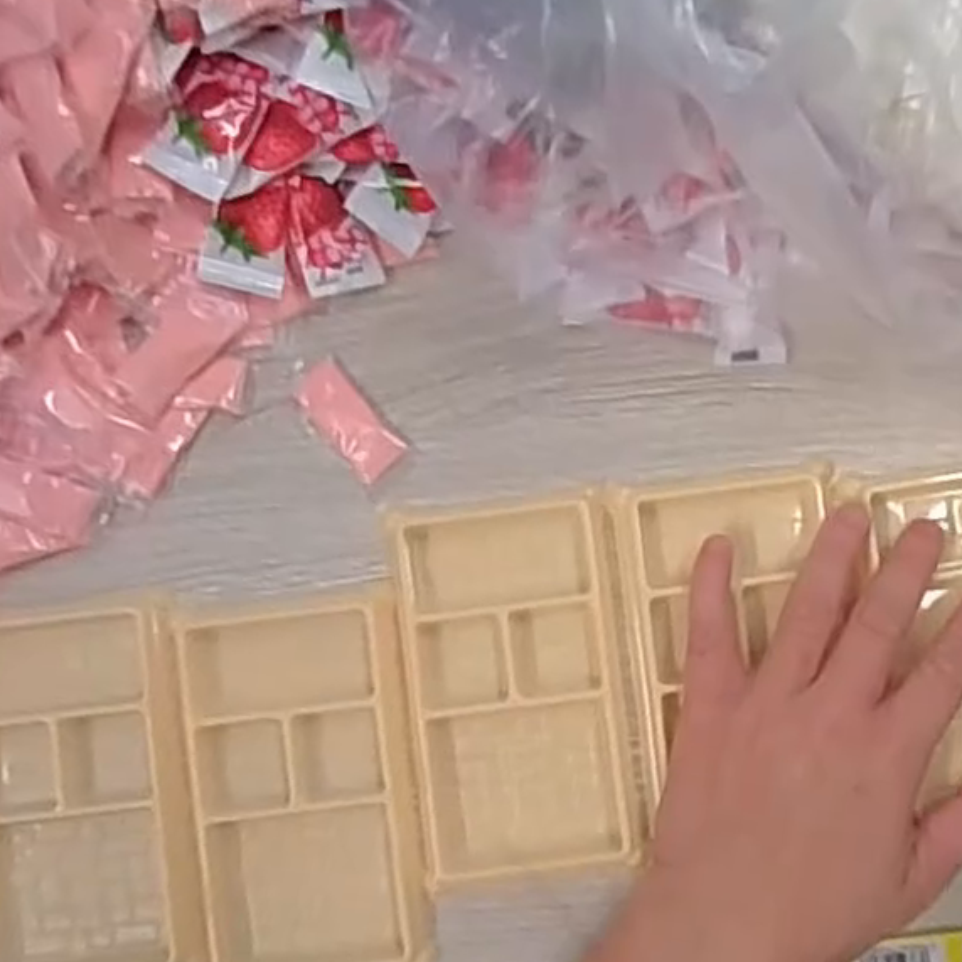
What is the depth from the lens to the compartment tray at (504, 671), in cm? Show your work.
Edge pixels: (496, 504), (542, 880)
Real size across the line of sight ~ 13.4 cm
Size in the image = sqrt((542 - 496)**2 + (880 - 504)**2) = 379 px
Focal length ~ 1090 px
Distance from the camera = focal length * real size / size in the image = 1090 * 13.4 / 379 = 38.5 cm
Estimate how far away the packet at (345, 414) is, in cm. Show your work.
Edge pixels: (303, 370), (390, 471)
Real size across the line of sight ~ 4.8 cm
Size in the image = sqrt((390 - 303)**2 + (471 - 370)**2) = 133 px
Distance from the camera = focal length * real size / size in the image = 1090 * 4.8 / 133 = 39.3 cm
